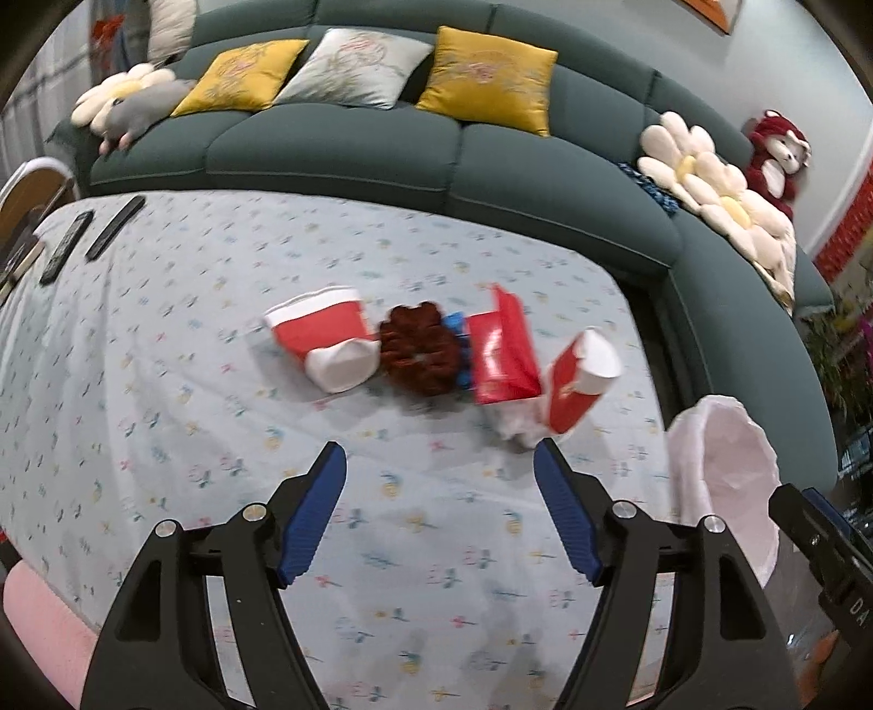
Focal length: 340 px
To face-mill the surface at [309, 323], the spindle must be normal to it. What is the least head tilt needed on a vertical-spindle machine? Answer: Roughly 6 degrees
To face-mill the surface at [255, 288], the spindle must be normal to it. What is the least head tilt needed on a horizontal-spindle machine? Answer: Roughly 90 degrees
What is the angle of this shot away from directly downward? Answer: Roughly 36 degrees
